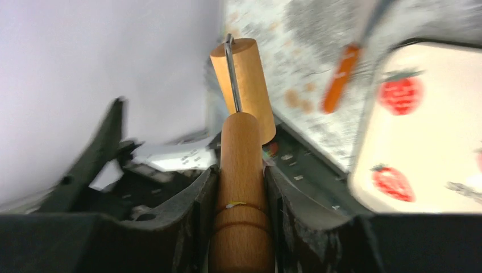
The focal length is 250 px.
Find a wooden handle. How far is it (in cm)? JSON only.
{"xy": [352, 49], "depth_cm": 34.4}
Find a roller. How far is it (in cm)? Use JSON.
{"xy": [241, 251], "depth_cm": 10.0}
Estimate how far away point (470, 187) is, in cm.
28.8
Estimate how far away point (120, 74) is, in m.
0.607
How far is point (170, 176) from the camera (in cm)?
26.5
